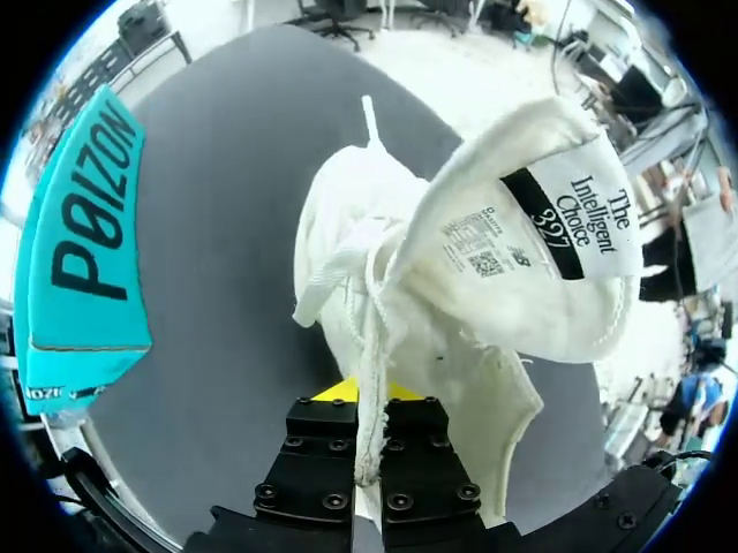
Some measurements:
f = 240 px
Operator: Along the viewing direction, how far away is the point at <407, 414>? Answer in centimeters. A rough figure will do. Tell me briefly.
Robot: Maybe 9 cm.
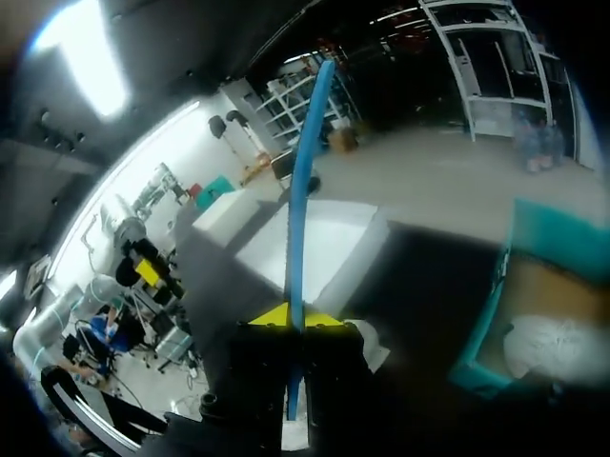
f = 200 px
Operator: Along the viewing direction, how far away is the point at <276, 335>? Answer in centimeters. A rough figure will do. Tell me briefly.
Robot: Maybe 8 cm.
